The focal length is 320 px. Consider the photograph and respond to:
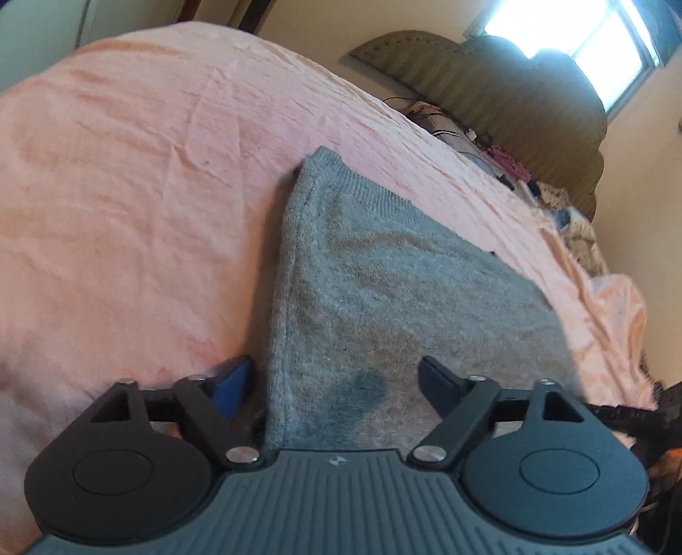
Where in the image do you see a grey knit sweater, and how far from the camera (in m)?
[384, 278], 0.206 m

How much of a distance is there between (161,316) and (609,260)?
2.67 metres

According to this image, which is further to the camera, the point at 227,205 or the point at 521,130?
the point at 521,130

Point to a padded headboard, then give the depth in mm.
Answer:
[512, 94], 1216 mm

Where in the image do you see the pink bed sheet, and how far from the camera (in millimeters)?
(128,214), 151 millimeters

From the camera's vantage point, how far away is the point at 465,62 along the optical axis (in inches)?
43.95

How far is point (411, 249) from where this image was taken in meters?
0.26

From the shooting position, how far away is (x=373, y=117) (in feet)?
1.65

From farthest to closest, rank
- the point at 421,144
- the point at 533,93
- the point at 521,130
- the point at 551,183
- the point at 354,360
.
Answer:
the point at 551,183, the point at 521,130, the point at 533,93, the point at 421,144, the point at 354,360

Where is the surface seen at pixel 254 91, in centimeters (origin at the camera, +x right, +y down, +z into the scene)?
(-10.3, -23.5, 33.0)

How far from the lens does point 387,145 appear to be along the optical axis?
1.467ft

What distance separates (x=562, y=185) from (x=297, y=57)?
6.232 ft

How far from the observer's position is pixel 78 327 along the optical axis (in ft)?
0.35

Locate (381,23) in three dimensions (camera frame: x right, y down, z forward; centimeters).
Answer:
(18.0, -109.5, 100.3)

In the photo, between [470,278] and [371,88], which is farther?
[371,88]

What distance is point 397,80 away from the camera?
1.21 m

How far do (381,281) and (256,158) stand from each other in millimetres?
150

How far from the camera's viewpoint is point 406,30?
3.359ft

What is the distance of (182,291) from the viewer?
0.15m

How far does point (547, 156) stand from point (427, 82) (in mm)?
892
